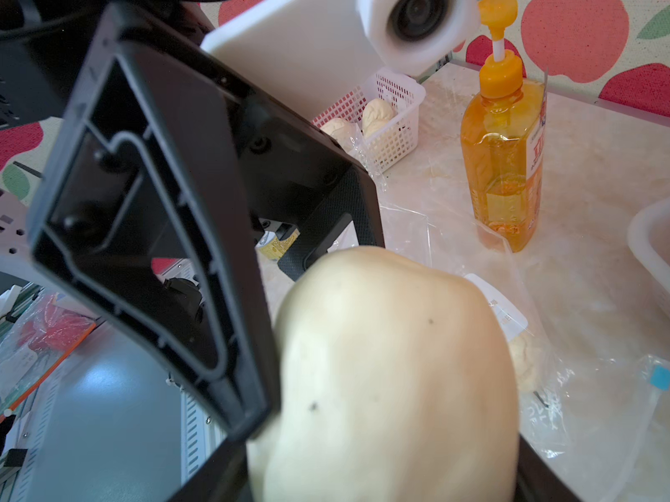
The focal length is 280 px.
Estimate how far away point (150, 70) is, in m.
0.06
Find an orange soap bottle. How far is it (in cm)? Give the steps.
Location: (503, 161)
Opposite edges: (462, 121), (544, 127)
Apparent size = √((544 - 462)² + (127 - 121)²) = 82 px
Real size ≈ 7.5 cm
Depth = focal length · real size / apparent size = 280 · 7.5 / 82 = 25.6 cm
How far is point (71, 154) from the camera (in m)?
0.07
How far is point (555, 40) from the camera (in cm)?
50.3
